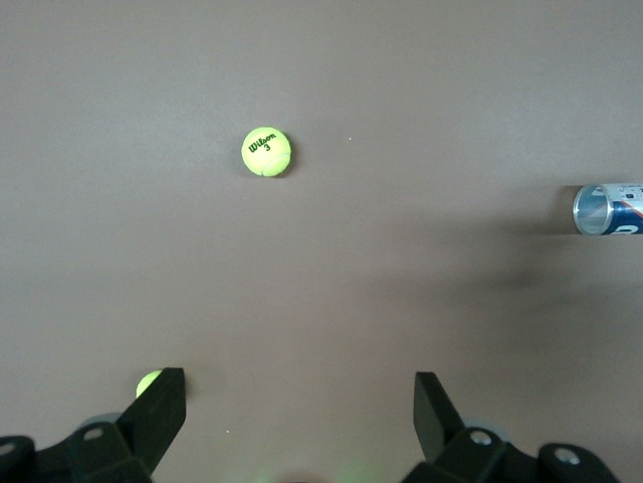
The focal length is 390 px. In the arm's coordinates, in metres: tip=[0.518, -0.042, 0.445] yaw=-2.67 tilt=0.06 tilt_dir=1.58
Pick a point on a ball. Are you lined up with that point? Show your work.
Ball: pixel (266, 151)
Where the gripper would land: (325, 246)
Error right in the picture ~ -0.076 m
Error up in the picture ~ 0.140 m
Picture right, in the arm's axes = (cos(yaw), sin(yaw)) = (cos(-2.67), sin(-2.67)) = (-0.891, -0.454)
Picture up, in the arm's axes = (-sin(yaw), cos(yaw)) = (0.454, -0.891)
Move = error right * picture right + error up * picture up = -0.076 * (-0.891, -0.454) + 0.140 * (0.454, -0.891) = (0.131, -0.090) m
Target = tip + move = (0.518, -0.042) + (0.131, -0.090) = (0.649, -0.132) m
Distance to move = sqrt(0.131**2 + (-0.090)**2) = 0.159 m
Lined up (within 0.02 m)? 0.159 >= 0.02, so no
